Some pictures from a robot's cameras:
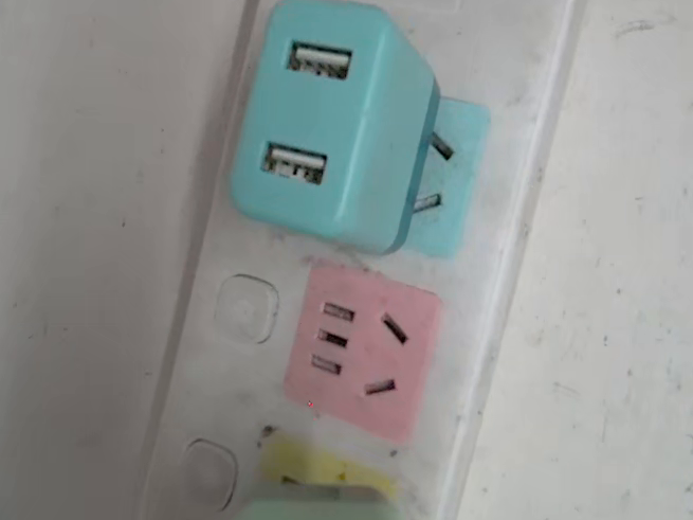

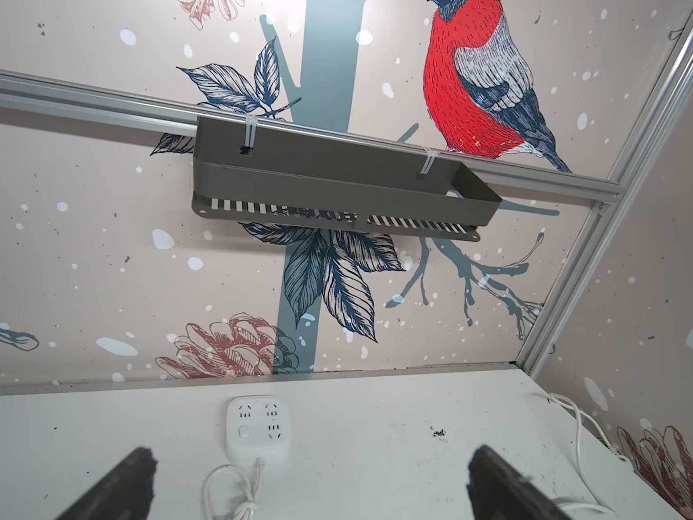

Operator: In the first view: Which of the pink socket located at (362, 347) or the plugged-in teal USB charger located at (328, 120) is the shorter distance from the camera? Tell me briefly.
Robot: Going with the plugged-in teal USB charger.
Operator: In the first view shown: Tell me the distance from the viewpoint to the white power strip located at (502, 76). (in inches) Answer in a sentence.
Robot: Its depth is about 6.5 in.
